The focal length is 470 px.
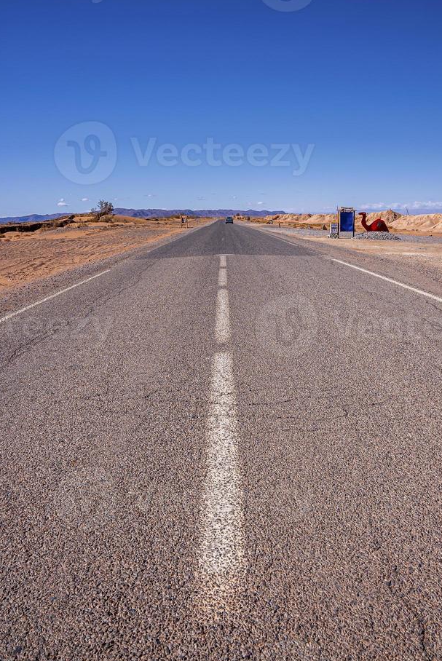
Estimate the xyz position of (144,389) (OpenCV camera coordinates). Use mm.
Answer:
(-637, 495, 3928)

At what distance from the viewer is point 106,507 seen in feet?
7.78

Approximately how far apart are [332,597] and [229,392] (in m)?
2.14

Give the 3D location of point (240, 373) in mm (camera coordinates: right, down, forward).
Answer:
(179, 388, 4288)

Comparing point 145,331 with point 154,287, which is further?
point 154,287

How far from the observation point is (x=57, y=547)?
209 centimetres

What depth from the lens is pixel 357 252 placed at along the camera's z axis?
59.2 ft

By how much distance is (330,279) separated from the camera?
33.4 feet

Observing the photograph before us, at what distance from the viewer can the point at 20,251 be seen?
25.8 metres

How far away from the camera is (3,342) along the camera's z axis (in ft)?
18.9

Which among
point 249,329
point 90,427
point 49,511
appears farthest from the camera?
point 249,329

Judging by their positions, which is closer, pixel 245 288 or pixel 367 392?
pixel 367 392

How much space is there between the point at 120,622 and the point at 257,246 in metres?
19.8

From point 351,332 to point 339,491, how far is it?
3.47 metres

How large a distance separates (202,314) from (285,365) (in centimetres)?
252

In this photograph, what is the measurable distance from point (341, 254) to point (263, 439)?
14.9 m

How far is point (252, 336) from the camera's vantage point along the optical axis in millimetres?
5577

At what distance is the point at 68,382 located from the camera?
4.21 metres

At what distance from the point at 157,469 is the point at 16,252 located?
24.9m

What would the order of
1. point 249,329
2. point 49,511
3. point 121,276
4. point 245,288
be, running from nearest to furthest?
point 49,511, point 249,329, point 245,288, point 121,276

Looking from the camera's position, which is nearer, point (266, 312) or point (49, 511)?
point (49, 511)

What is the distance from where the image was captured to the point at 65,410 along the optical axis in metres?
3.57

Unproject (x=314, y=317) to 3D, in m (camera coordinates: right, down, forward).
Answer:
(1.29, -0.18, 6.52)
